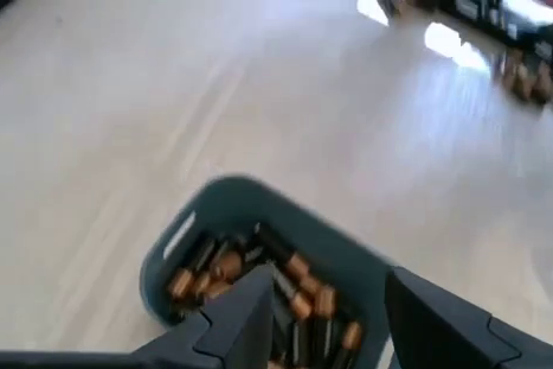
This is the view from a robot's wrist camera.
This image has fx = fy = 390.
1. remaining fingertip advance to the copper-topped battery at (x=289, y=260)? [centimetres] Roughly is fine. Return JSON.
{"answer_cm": 14}
